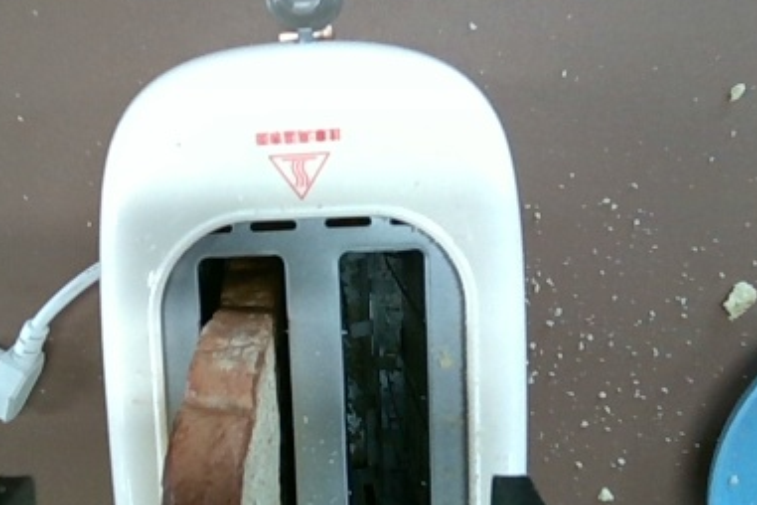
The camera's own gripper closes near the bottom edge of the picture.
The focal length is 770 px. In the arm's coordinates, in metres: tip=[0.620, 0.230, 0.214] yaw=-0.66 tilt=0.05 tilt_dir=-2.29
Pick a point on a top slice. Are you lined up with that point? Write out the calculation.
Top slice: at (223, 492)
Going straight down, the gripper lands at: (273, 435)
Error right in the image ≈ -0.009 m
Error up in the image ≈ 0.000 m
Image right, in the arm's axes = (cos(yaw), sin(yaw)) = (cos(-0.66), sin(-0.66)) = (0.790, -0.613)
Image up, in the arm's axes = (-sin(yaw), cos(yaw)) = (0.613, 0.790)
Move = error right × image right + error up × image up = -0.009 × (0.790, -0.613) + 0.000 × (0.613, 0.790) = (-0.007, 0.006) m
Target = tip + move = (0.620, 0.230) + (-0.007, 0.006) = (0.613, 0.236) m
Distance to move = √((-0.007)² + 0.006²) = 0.009 m
Lined up (within 0.02 m)? 0.009 < 0.02, so yes
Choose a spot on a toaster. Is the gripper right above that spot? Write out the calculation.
Toaster: at (308, 142)
Going straight down, the gripper lands at: (273, 435)
Error right in the image ≈ 0.009 m
Error up in the image ≈ 0.072 m
Image right, in the arm's axes = (cos(yaw), sin(yaw)) = (cos(-0.66), sin(-0.66)) = (0.790, -0.613)
Image up, in the arm's axes = (-sin(yaw), cos(yaw)) = (0.613, 0.790)
Move = error right × image right + error up × image up = 0.009 × (0.790, -0.613) + 0.072 × (0.613, 0.790) = (0.051, 0.051) m
Target = tip + move = (0.620, 0.230) + (0.051, 0.051) = (0.671, 0.281) m
Distance to move = √(0.051² + 0.051²) = 0.072 m
Lined up (within 0.02 m)? 0.072 ≥ 0.02, so no
